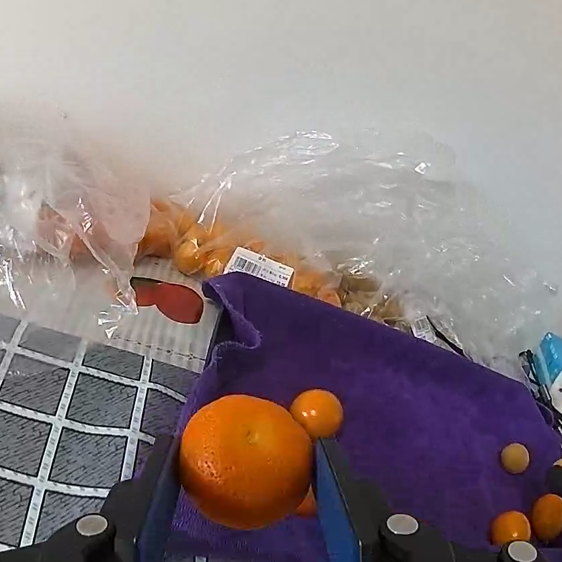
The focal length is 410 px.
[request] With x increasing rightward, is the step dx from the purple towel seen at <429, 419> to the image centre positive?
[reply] No.
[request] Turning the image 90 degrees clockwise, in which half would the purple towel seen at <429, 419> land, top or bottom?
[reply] Bottom.
